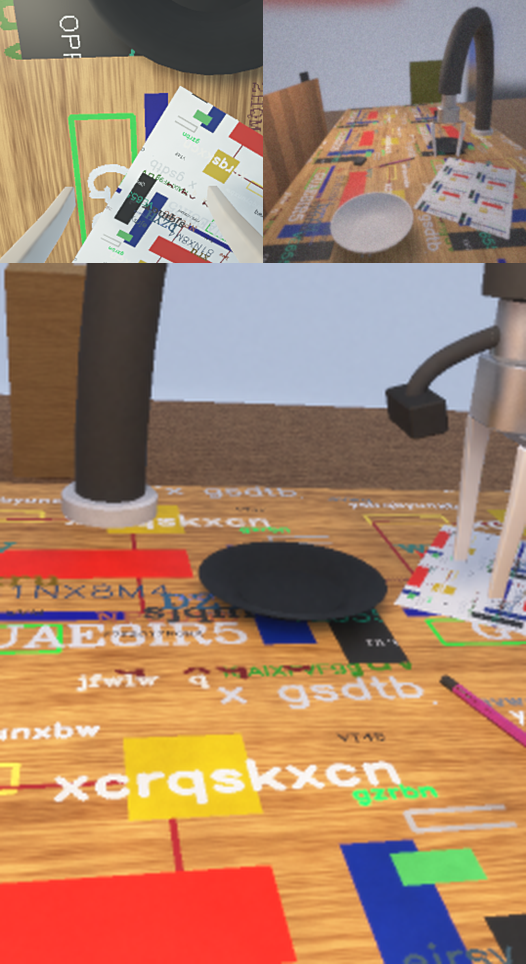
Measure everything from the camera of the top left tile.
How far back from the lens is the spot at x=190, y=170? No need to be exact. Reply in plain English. The range from the camera to the spot at x=190, y=170 is 16 centimeters.
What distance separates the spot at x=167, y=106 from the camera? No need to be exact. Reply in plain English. From the viewpoint of this photo, the spot at x=167, y=106 is 15 centimeters away.
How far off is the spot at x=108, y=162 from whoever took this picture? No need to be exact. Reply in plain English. By my estimate, the spot at x=108, y=162 is 16 centimeters from the camera.
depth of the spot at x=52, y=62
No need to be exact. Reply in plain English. By my estimate, the spot at x=52, y=62 is 15 centimeters from the camera.
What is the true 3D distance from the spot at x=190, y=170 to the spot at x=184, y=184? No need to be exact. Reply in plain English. The spot at x=190, y=170 and the spot at x=184, y=184 are 1 centimeter apart.
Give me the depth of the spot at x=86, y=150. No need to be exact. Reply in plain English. The camera sees the spot at x=86, y=150 at a depth of 16 centimeters.
